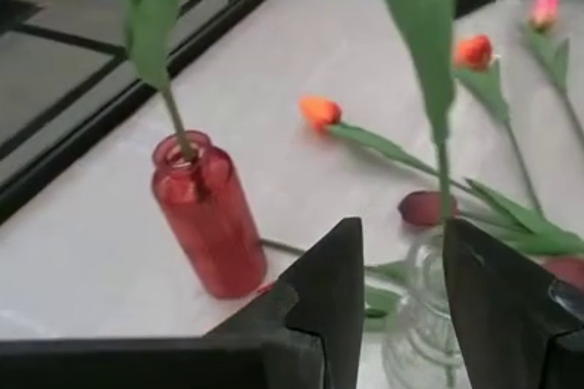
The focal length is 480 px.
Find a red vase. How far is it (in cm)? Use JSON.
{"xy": [196, 186], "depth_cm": 28.3}
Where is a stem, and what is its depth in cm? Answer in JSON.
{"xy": [189, 153], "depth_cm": 27.8}
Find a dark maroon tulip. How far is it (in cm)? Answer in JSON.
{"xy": [581, 273], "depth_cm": 32.9}
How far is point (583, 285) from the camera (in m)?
0.32
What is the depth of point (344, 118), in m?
0.50
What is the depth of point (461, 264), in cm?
9.1
